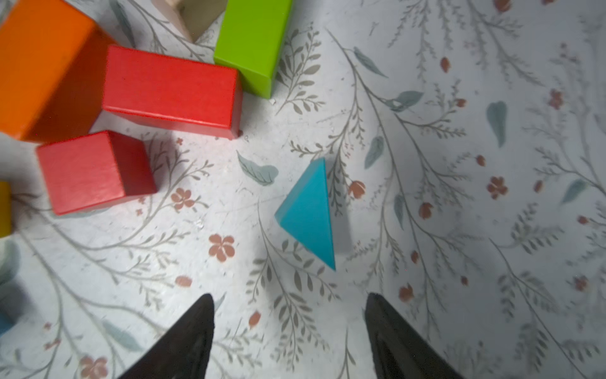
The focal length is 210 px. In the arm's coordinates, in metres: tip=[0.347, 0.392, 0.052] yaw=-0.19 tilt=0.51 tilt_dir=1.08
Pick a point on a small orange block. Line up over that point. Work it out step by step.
Small orange block: pixel (53, 44)
Spot straight below the gripper: (283, 271)
Error right in the picture ≈ -0.107 m
Error up in the picture ≈ 0.109 m
Picture right, in the arm's axes = (cos(yaw), sin(yaw)) = (cos(-0.19), sin(-0.19)) = (0.982, -0.189)
Picture up, in the arm's axes = (-sin(yaw), cos(yaw)) = (0.189, 0.982)
Move = error right × picture right + error up × picture up = -0.107 × (0.982, -0.189) + 0.109 × (0.189, 0.982) = (-0.084, 0.127) m
Goal = tip + move = (0.347, 0.392) + (-0.084, 0.127) = (0.263, 0.519) m
Length of the move = √((-0.084)² + 0.127²) = 0.152 m
Lined up to begin with (within 0.02 m)? 0.152 ≥ 0.02, so no
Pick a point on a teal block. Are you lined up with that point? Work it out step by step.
Teal block: pixel (304, 212)
Spot straight below the gripper: (283, 271)
Error right in the picture ≈ 0.006 m
Error up in the picture ≈ 0.039 m
Picture right, in the arm's axes = (cos(yaw), sin(yaw)) = (cos(-0.19), sin(-0.19)) = (0.982, -0.189)
Picture up, in the arm's axes = (-sin(yaw), cos(yaw)) = (0.189, 0.982)
Move = error right × picture right + error up × picture up = 0.006 × (0.982, -0.189) + 0.039 × (0.189, 0.982) = (0.013, 0.037) m
Goal = tip + move = (0.347, 0.392) + (0.013, 0.037) = (0.360, 0.429) m
Length of the move = √(0.013² + 0.037²) = 0.039 m
Lined up (within 0.02 m)? 0.039 ≥ 0.02, so no
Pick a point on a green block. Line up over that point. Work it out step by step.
Green block: pixel (253, 28)
Spot straight below the gripper: (283, 271)
Error right in the picture ≈ -0.019 m
Error up in the picture ≈ 0.123 m
Picture right, in the arm's axes = (cos(yaw), sin(yaw)) = (cos(-0.19), sin(-0.19)) = (0.982, -0.189)
Picture up, in the arm's axes = (-sin(yaw), cos(yaw)) = (0.189, 0.982)
Move = error right × picture right + error up × picture up = -0.019 × (0.982, -0.189) + 0.123 × (0.189, 0.982) = (0.005, 0.124) m
Goal = tip + move = (0.347, 0.392) + (0.005, 0.124) = (0.352, 0.516) m
Length of the move = √(0.005² + 0.124²) = 0.124 m
Lined up to begin with (within 0.02 m)? 0.124 ≥ 0.02, so no
